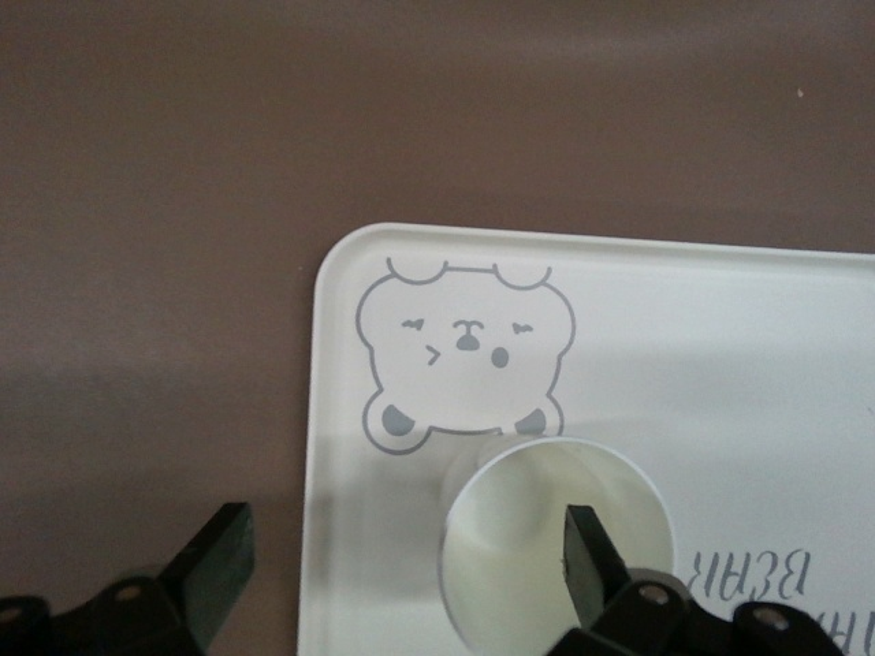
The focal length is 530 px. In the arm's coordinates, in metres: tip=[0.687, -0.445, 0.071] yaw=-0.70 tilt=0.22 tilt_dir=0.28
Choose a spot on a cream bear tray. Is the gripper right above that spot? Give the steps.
Cream bear tray: at (738, 357)
Spot straight below the gripper: (399, 488)
Error right in the image ≈ 0.169 m
Error up in the image ≈ 0.056 m
Image right, in the arm's axes = (cos(yaw), sin(yaw)) = (cos(-0.70), sin(-0.70)) = (0.765, -0.644)
Image up, in the arm's axes = (-sin(yaw), cos(yaw)) = (0.644, 0.765)
Move = error right * image right + error up * image up = 0.169 * (0.765, -0.644) + 0.056 * (0.644, 0.765) = (0.165, -0.066) m
Goal = tip + move = (0.687, -0.445) + (0.165, -0.066) = (0.852, -0.511) m
Length of the move = sqrt(0.165^2 + (-0.066)^2) = 0.178 m
Lined up (within 0.02 m)? 0.178 >= 0.02, so no
